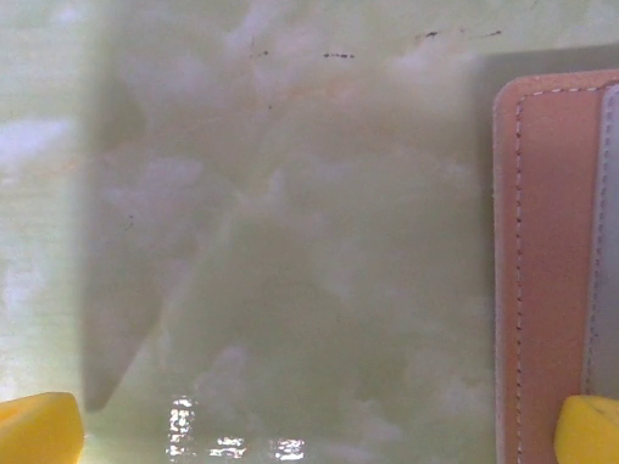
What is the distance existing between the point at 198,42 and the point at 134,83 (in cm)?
1.4

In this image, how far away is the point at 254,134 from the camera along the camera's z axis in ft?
0.293

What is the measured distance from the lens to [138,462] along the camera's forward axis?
0.098 meters

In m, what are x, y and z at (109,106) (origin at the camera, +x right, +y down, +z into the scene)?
(-0.037, -0.023, 0.089)

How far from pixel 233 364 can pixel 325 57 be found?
6.1 centimetres

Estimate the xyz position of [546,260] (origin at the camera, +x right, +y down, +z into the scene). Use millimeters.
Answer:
(44, 5, 88)

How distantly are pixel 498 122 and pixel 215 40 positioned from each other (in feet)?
0.175

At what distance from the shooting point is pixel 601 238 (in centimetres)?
8.7

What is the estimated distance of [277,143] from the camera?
0.294 feet

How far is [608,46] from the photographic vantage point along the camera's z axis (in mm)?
87

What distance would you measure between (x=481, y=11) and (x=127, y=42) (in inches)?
2.55

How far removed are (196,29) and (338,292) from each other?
0.182 ft

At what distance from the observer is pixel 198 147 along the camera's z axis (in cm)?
9.0

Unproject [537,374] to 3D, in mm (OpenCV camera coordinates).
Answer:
(45, 28, 92)

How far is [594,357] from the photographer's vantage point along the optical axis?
0.091 meters

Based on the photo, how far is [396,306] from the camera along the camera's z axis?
93 millimetres

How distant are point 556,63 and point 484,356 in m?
0.057

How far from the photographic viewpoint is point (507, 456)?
9.6cm
